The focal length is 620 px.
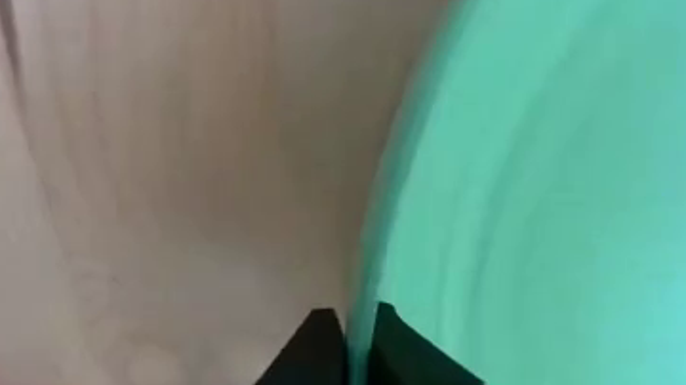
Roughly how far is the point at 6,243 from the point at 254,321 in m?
0.051

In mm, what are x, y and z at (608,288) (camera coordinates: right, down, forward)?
(55, 20, 132)

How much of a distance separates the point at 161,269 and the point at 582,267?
0.085 m

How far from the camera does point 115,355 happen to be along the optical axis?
122 millimetres

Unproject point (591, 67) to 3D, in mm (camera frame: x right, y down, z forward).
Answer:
(44, -22, 116)

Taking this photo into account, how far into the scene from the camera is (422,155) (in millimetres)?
114

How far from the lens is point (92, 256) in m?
0.113

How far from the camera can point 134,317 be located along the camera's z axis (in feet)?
0.394

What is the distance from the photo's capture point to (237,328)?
0.128m

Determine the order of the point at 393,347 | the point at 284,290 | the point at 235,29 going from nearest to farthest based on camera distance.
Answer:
the point at 393,347 → the point at 235,29 → the point at 284,290

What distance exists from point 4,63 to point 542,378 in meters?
0.122

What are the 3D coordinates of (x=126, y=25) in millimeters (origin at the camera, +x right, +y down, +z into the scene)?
(-36, -28, 102)

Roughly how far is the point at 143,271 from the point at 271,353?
0.034 meters

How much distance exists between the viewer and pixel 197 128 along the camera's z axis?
0.365 feet

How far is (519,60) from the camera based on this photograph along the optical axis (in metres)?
0.113

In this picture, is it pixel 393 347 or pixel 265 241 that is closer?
pixel 393 347

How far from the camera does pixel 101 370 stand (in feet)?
0.400

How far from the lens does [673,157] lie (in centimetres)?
12.7

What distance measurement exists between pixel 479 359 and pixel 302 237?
1.75 inches

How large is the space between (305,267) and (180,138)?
3.8 cm

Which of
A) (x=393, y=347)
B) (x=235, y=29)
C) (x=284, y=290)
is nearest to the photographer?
(x=393, y=347)
